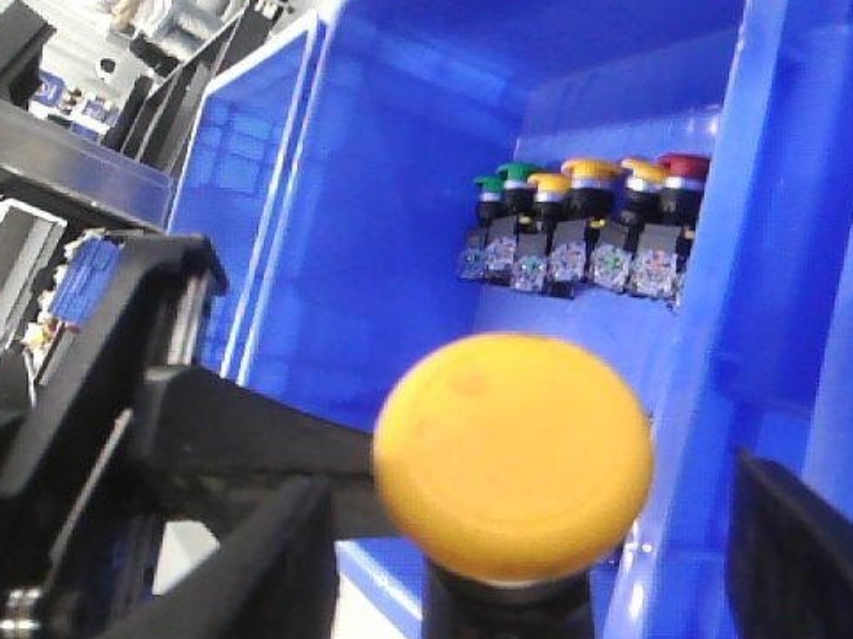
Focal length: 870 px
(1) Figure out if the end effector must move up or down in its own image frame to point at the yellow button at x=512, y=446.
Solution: up
